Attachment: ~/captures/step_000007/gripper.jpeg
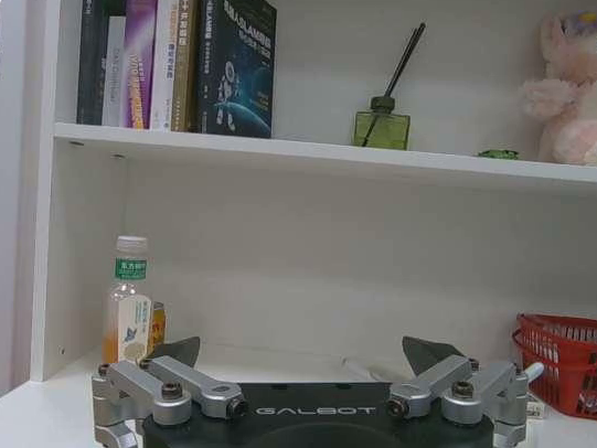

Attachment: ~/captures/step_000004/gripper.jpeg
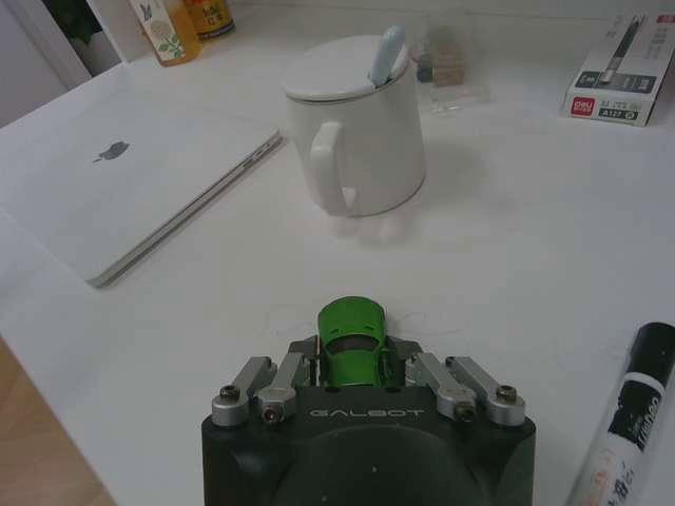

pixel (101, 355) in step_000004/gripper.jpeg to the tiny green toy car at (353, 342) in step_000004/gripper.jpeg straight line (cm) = 17.2
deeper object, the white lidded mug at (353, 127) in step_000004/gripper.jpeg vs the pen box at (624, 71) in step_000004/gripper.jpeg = pen box
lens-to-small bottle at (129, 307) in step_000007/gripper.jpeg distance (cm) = 55.6
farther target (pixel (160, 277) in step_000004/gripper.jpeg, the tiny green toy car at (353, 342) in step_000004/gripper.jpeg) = pixel (160, 277) in step_000004/gripper.jpeg
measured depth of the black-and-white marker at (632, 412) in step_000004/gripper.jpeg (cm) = 16.8
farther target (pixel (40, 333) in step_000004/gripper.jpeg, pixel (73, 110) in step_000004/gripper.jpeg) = pixel (73, 110) in step_000004/gripper.jpeg
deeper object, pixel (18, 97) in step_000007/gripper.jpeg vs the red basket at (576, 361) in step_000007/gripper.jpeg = pixel (18, 97) in step_000007/gripper.jpeg
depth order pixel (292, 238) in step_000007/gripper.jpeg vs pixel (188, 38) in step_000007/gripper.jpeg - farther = pixel (292, 238) in step_000007/gripper.jpeg
